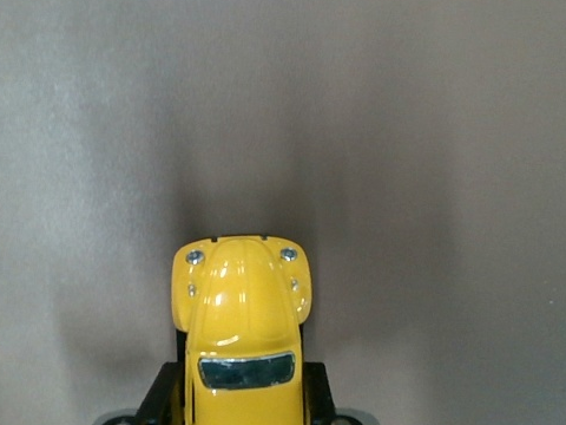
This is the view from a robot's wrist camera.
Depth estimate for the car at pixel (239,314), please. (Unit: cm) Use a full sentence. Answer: In this image, the depth of the car at pixel (239,314) is roughly 14.1 centimeters.
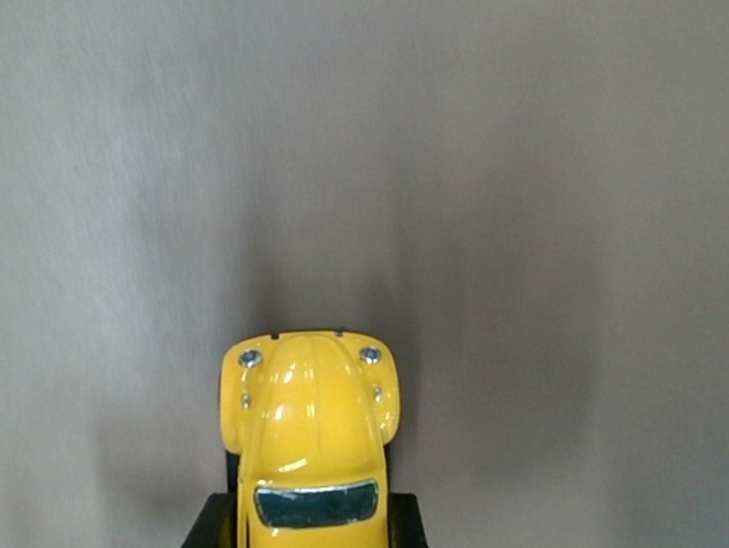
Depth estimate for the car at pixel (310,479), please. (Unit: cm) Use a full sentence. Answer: In this image, the depth of the car at pixel (310,479) is roughly 13.9 centimeters.
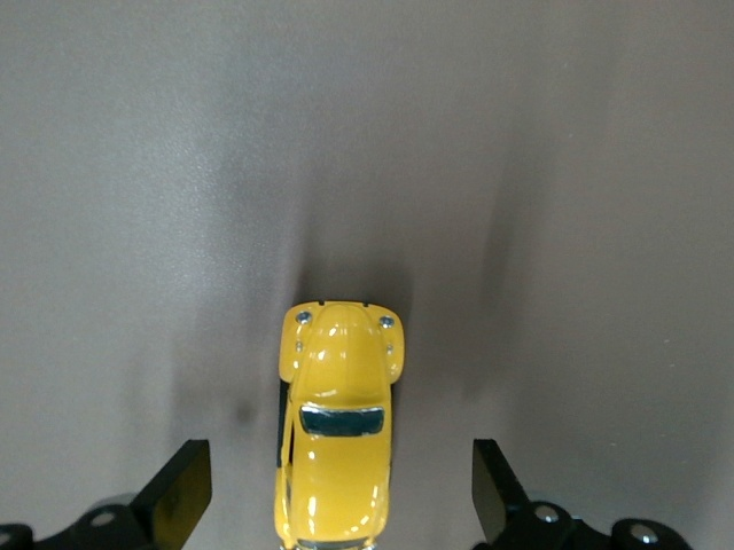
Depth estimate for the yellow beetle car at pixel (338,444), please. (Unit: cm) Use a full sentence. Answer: In this image, the depth of the yellow beetle car at pixel (338,444) is roughly 15.6 centimeters.
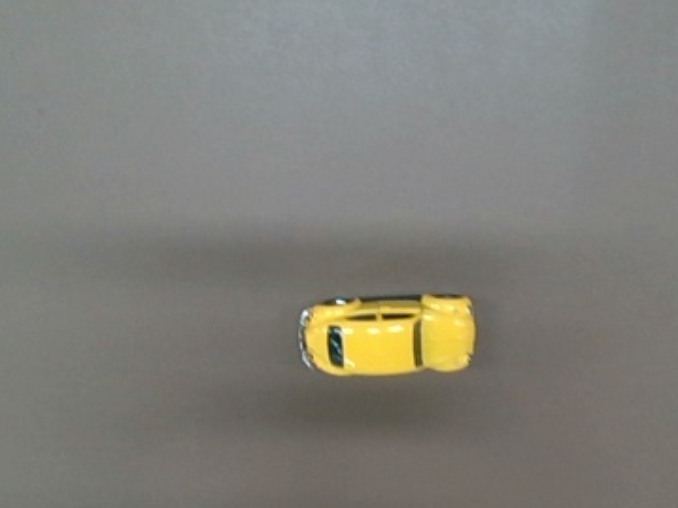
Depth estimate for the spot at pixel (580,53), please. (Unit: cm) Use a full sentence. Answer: In this image, the depth of the spot at pixel (580,53) is roughly 42.9 centimeters.
